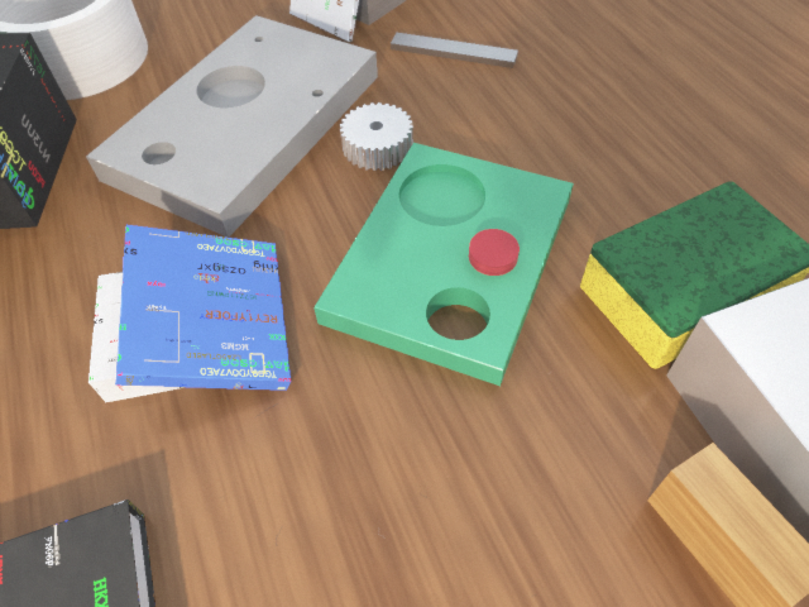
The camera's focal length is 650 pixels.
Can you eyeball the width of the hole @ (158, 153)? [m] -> 0.019
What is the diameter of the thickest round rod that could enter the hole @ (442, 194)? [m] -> 0.046
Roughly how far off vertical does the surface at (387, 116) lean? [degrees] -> 89
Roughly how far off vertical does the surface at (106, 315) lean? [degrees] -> 90
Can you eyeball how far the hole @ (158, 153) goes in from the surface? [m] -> 0.009
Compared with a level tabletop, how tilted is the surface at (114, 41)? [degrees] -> 90
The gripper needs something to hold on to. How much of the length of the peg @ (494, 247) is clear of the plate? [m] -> 0.007
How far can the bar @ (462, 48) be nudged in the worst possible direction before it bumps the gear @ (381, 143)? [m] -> 0.075
